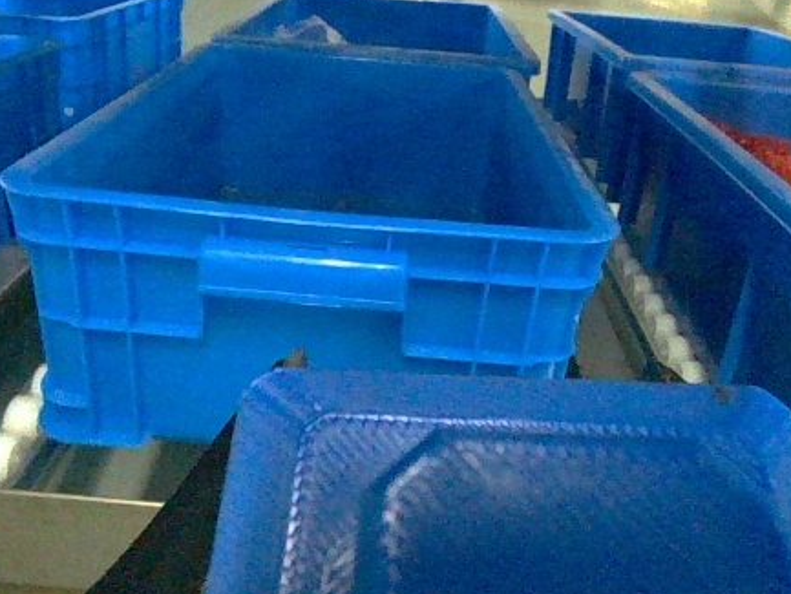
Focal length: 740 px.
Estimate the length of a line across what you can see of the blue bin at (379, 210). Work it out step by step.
Actual span ≈ 31.1 cm
Endpoints: (33, 274), (581, 174)
Apparent span = sqrt((581 - 33)^2 + (274 - 174)^2) = 557 px
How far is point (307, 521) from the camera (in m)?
0.074
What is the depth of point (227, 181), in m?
0.792
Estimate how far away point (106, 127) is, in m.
0.476
